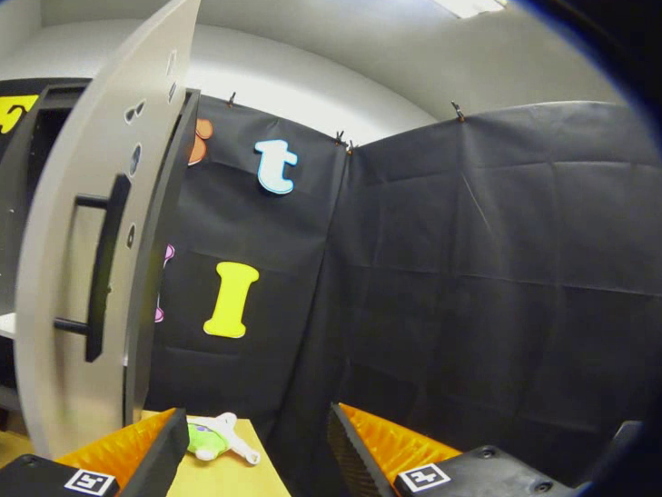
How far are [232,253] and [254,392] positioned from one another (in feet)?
2.197

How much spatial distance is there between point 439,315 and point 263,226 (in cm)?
71.9

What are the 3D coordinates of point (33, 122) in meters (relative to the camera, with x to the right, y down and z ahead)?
(-0.612, -0.365, 0.327)

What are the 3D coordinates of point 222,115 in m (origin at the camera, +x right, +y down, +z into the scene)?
(-0.408, -0.643, 1.040)

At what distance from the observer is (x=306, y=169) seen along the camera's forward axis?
123.4cm

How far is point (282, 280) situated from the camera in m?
1.131

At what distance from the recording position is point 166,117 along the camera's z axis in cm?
38.1

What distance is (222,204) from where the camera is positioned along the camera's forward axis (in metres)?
0.994

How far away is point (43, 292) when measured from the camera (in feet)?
0.357

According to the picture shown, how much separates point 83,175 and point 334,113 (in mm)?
1702

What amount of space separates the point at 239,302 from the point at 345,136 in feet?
3.474

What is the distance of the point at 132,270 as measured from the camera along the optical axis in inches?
14.82

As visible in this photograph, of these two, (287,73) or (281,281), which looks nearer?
(281,281)

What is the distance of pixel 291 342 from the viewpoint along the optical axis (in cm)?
115.3

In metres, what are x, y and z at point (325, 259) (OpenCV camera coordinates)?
(-0.022, 0.052, 1.231)

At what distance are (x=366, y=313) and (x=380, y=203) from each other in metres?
0.475

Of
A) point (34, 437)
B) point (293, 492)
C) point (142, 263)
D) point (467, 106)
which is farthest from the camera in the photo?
point (467, 106)

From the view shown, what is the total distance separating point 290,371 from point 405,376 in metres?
0.553

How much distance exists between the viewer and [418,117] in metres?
2.242

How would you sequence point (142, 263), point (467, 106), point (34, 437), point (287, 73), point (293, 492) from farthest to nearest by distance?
point (467, 106) → point (287, 73) → point (293, 492) → point (142, 263) → point (34, 437)

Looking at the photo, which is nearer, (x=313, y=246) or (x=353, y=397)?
(x=353, y=397)

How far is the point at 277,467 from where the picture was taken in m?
1.005
